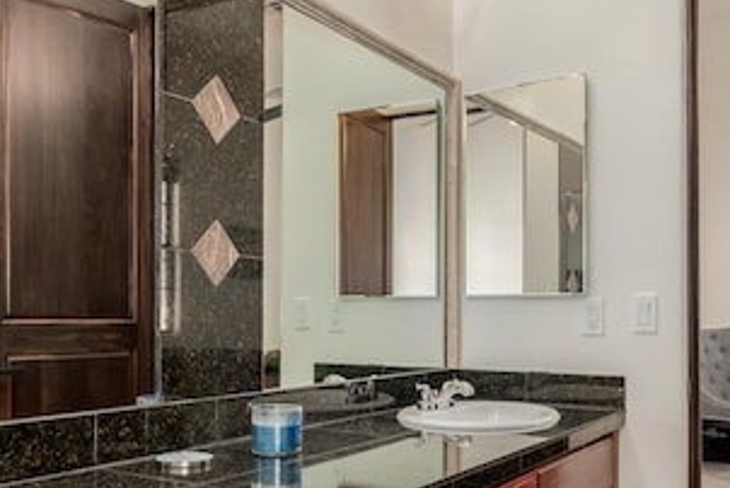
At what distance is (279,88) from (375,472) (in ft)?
3.42

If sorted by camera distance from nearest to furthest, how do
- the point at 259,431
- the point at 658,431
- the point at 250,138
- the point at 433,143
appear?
the point at 259,431 < the point at 250,138 < the point at 658,431 < the point at 433,143

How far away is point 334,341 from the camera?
213cm

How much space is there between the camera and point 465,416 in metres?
2.15

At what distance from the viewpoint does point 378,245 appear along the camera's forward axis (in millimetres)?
2415

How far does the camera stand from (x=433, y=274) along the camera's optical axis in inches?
103

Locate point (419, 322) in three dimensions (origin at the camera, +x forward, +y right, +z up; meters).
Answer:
(2.52, 0.18, -0.26)

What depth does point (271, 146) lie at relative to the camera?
195 centimetres

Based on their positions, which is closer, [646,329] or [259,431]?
[259,431]

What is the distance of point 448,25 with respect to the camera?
2.75 m

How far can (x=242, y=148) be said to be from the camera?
1845 mm

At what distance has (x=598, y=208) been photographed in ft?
7.89

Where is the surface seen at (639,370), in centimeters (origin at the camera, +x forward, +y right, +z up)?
(229, 84, -39)

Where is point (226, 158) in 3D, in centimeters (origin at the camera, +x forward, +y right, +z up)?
(179, -32, 19)

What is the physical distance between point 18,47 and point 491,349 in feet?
5.66

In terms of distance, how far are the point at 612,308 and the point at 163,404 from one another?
1430 millimetres

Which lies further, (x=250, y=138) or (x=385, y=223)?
(x=385, y=223)

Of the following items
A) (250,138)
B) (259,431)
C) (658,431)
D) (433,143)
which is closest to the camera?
(259,431)

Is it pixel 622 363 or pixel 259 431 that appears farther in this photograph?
pixel 622 363

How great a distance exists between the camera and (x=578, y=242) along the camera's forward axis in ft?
7.97

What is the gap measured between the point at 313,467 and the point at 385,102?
138cm

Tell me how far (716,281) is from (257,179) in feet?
14.6

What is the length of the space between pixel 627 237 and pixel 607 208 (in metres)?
0.11
